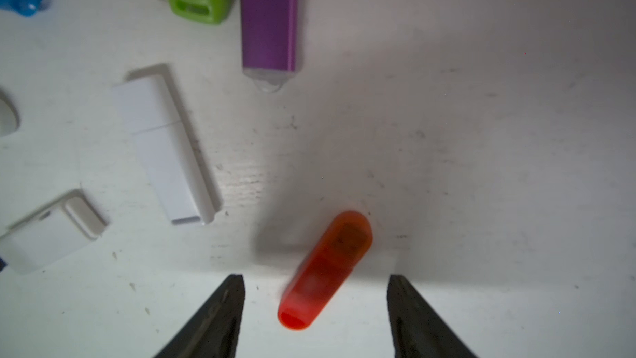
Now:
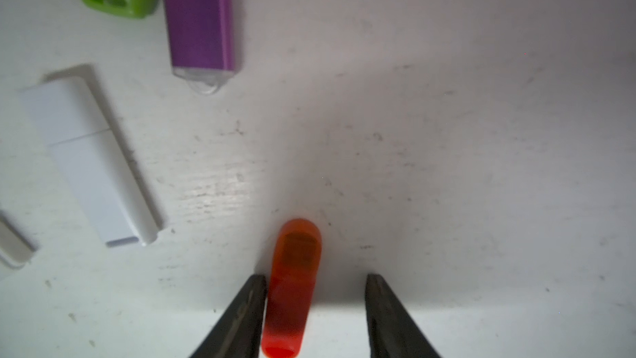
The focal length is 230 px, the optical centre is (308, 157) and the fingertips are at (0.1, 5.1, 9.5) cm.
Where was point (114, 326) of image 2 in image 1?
[168, 296]
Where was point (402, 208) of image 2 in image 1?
[438, 202]
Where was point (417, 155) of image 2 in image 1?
[456, 153]
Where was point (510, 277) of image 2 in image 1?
[539, 273]
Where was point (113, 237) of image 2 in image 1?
[178, 216]
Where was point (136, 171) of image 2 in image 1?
[200, 158]
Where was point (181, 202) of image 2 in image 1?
[236, 188]
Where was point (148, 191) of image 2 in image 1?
[209, 177]
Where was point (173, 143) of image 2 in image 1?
[234, 135]
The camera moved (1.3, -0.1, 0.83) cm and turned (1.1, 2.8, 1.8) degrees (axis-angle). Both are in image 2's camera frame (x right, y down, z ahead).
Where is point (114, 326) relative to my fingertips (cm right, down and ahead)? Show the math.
Match in image 1: (168, 296)
Lens distortion: small
With the camera's turn undone = (168, 296) rotated by (-1.1, -2.8, -1.8) degrees = (155, 311)
Shift in x = 155 - 114 = 41 px
Pixels from centre = 155 - 308 = -153 px
Depth = (focal length × move right - pixels from centre × move ahead) / shift = (230 × 1.3 - (-153) × 0.83) / 41 = (299 - (-126.99)) / 41 = 425.99 / 41 = 10.4 cm
Right of the camera ≈ -8.8 cm
Down from the camera ≈ 7.1 cm
From the fingertips = (right, down, depth) - fingertips = (-8.8, 7.1, 10.4) - (0.1, 5.1, 9.5) = (-8.9, 2.0, 0.9) cm
Is that point where the fingertips would close? no
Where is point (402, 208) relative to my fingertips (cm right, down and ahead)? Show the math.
Match in image 1: (438, 202)
Lens distortion: small
With the camera's turn undone = (438, 202) rotated by (-1.1, -2.8, -1.8) degrees = (425, 202)
Shift in x = 425 - 402 = 23 px
Pixels from centre = 425 - 308 = 117 px
Depth = (focal length × move right - pixels from centre × move ahead) / shift = (230 × 1.3 - 117 × 0.83) / 23 = (299 - 97.11) / 23 = 201.89 / 23 = 8.8 cm
Right of the camera = (x - centre x) × depth / focal length = (402 - 308) × 8.8 / 230 = 3.6 cm
Down from the camera = (y - centre y) × depth / focal length = (208 - 157) × 8.8 / 230 = 2.0 cm
From the fingertips = (right, down, depth) - fingertips = (3.6, 2.0, 8.8) - (0.1, 5.1, 9.5) = (3.5, -3.1, -0.7) cm
Is that point where the fingertips would close? no
